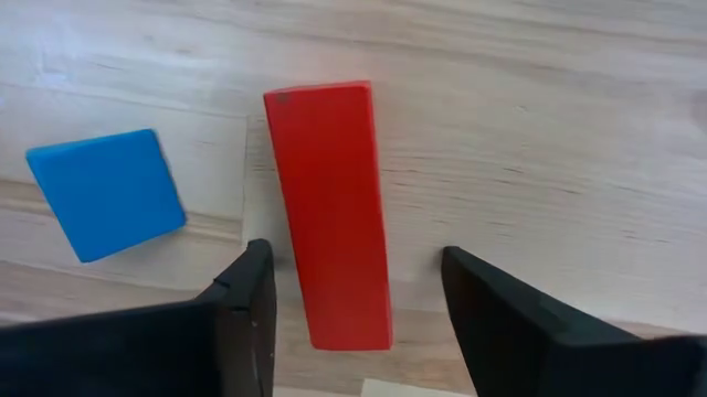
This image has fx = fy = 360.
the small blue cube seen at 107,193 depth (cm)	9.3
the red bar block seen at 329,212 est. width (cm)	2.3
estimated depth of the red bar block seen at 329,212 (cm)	8.8
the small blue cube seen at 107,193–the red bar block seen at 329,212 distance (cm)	5.9
